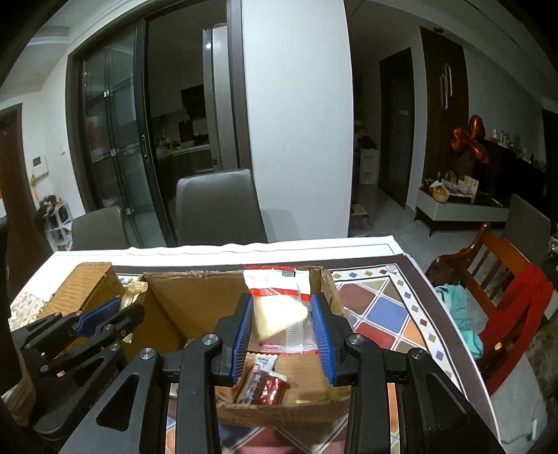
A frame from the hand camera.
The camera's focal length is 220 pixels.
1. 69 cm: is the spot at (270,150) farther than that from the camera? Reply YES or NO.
YES.
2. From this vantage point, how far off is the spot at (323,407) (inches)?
About 4.7 in.
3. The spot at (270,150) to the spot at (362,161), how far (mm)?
About 2410 mm.
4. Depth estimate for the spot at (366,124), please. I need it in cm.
About 308.9 cm.
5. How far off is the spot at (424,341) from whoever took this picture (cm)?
About 27.4 cm.
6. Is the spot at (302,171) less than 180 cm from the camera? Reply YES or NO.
YES.
